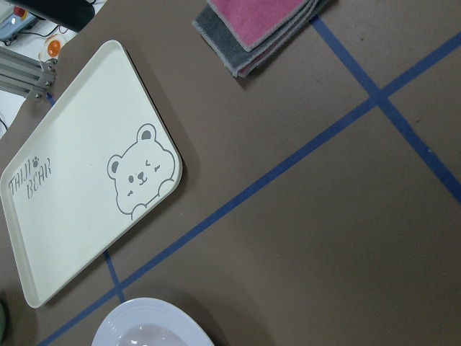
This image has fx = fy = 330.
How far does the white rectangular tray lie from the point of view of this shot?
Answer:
Approximately 0.491 m.
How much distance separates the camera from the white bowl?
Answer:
Approximately 0.379 m.
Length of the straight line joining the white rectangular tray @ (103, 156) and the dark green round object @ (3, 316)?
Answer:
Approximately 0.351 m.
